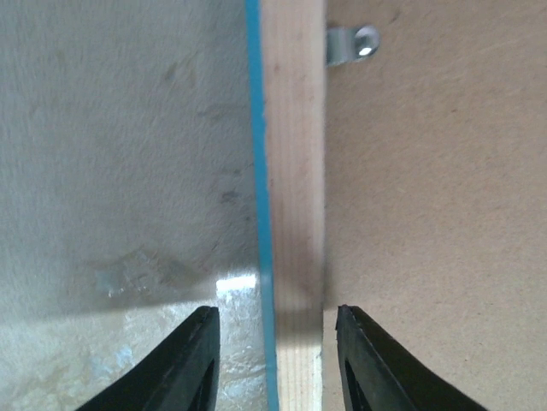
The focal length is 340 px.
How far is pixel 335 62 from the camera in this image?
0.264 feet

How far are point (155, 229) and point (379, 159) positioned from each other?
6.7 cm

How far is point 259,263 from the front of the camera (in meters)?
0.106

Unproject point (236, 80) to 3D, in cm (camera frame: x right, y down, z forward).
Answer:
(-1.0, -3.3, 8.9)

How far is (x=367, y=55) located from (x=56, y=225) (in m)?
0.094

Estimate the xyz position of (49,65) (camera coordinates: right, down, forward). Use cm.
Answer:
(-5.4, -3.4, 7.9)

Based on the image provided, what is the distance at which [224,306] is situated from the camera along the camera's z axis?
0.109 meters

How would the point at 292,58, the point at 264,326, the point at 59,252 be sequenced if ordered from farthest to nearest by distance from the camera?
the point at 264,326, the point at 59,252, the point at 292,58

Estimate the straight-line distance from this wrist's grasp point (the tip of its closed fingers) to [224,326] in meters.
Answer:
0.025

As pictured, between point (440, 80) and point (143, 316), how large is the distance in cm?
11.1

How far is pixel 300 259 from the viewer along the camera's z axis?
0.278 ft

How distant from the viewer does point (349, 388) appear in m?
0.084

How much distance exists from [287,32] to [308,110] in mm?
17

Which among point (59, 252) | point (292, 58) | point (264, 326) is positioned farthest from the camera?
point (264, 326)

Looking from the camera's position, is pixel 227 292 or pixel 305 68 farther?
pixel 227 292

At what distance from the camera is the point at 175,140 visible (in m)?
0.090

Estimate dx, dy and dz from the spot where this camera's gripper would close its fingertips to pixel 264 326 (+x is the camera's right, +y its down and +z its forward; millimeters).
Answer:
(-5, 7, 19)

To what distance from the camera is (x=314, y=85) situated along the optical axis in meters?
0.074

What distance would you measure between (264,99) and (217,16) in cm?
2.9

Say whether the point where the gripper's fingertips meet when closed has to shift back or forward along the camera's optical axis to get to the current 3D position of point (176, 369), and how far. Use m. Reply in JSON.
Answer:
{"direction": "back", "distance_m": 0.032}

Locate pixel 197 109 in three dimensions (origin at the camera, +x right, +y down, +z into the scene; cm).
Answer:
(-2.0, -2.6, 8.9)

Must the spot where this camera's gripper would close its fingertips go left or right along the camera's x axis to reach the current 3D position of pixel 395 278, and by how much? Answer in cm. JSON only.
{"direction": "right", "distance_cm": 3.8}

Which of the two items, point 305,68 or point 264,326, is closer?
point 305,68

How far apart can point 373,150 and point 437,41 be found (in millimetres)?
32

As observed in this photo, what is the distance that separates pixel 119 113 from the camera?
85 millimetres

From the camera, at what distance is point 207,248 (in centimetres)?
10.2

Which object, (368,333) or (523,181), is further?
(523,181)
